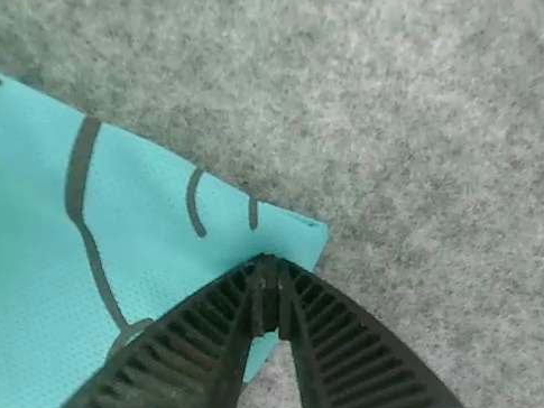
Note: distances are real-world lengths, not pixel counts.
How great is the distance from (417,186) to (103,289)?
0.080m

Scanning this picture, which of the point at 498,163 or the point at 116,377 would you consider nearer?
the point at 116,377

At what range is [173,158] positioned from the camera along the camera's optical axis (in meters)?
0.117

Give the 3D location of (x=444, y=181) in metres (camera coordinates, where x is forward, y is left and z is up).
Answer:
(0.126, -0.044, 0.006)

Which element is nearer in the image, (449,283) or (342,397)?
(342,397)

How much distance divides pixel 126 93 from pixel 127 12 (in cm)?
1.8

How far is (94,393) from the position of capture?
81 millimetres

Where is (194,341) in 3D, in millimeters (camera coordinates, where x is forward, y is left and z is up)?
(97, 14, -26)

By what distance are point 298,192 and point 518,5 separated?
2.77 inches

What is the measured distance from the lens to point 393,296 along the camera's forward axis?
0.132 metres

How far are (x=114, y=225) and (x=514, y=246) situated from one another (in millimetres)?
101

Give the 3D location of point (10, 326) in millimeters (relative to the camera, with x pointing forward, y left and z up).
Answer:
(124, 61, -28)

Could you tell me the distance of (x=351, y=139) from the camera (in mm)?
124

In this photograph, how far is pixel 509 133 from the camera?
12.4 cm

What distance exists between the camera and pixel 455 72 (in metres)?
0.120

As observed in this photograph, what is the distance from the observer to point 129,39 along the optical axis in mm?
118

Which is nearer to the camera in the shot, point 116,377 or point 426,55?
point 116,377

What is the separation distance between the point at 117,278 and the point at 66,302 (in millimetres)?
13

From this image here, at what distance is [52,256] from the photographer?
0.121 meters

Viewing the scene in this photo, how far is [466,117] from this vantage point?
4.83 inches

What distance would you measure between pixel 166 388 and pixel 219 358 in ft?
0.038
